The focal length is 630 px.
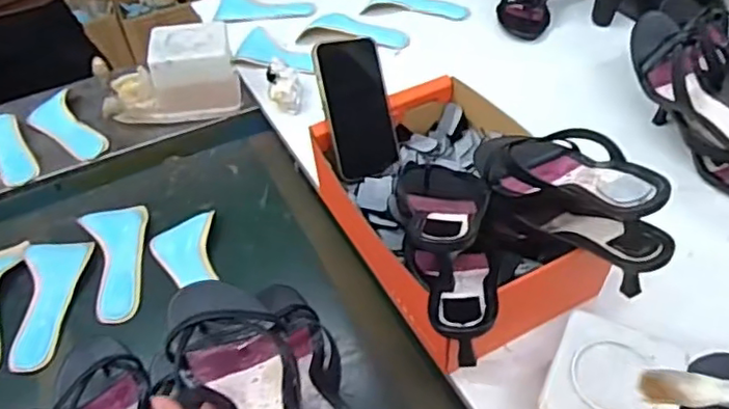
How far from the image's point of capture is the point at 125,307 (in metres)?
0.73

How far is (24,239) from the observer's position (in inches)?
31.89

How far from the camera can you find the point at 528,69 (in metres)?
0.97

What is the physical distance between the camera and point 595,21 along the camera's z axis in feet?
3.37

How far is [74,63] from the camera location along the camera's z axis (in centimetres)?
125.9

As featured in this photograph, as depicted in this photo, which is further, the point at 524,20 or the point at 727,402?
the point at 524,20

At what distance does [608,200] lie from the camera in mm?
503

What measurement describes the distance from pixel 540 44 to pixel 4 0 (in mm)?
935

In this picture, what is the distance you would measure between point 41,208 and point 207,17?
482mm

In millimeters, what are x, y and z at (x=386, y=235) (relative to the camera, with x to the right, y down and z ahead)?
(23, 32, 664)

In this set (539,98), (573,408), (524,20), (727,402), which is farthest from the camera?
(524,20)

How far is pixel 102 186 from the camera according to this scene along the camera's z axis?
878 mm

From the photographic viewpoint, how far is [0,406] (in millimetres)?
648

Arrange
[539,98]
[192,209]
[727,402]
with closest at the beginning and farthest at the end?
[727,402] < [192,209] < [539,98]

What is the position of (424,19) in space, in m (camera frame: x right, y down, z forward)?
(0.100, -0.312, 1.061)

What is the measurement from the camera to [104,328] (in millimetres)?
707

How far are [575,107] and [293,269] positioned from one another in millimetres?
461

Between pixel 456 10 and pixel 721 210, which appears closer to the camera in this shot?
pixel 721 210

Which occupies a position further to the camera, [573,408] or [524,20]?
[524,20]

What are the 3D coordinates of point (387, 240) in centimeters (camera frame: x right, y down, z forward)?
(2.5, 3.8, 66.2)

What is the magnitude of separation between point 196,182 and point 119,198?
4.07 inches

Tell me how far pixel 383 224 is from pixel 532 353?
0.651 feet

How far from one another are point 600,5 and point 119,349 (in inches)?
33.82
